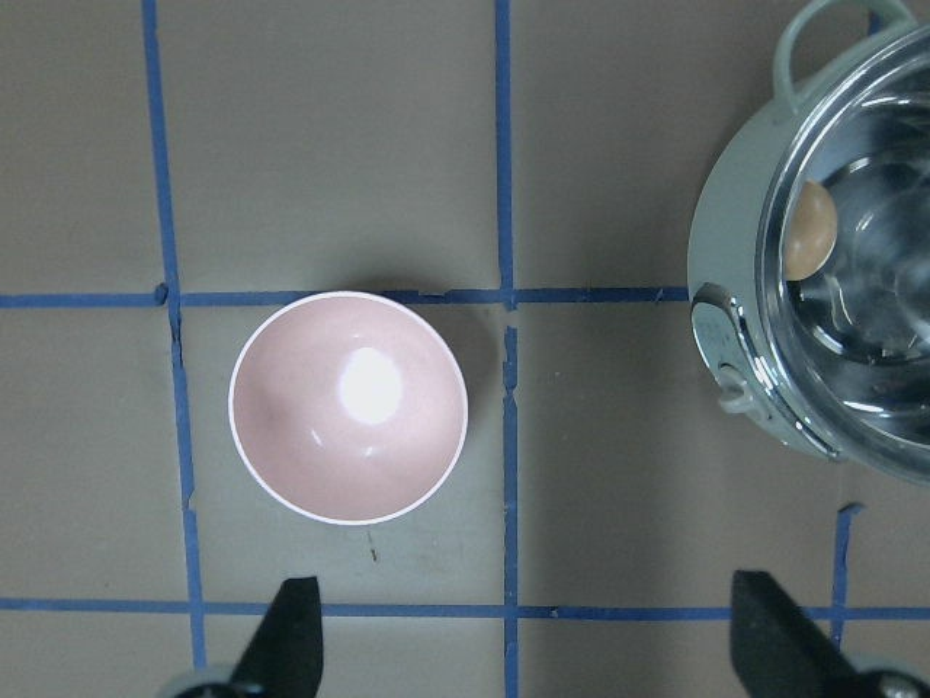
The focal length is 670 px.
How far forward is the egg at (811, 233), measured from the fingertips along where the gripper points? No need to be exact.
~0.24 meters.

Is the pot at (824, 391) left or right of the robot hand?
Right.

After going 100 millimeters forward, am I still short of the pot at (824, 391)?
Yes.

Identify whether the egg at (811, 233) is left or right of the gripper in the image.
Right.

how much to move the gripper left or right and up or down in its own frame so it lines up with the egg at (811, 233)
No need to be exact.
Right by 0.19 meters, up by 0.10 meters.

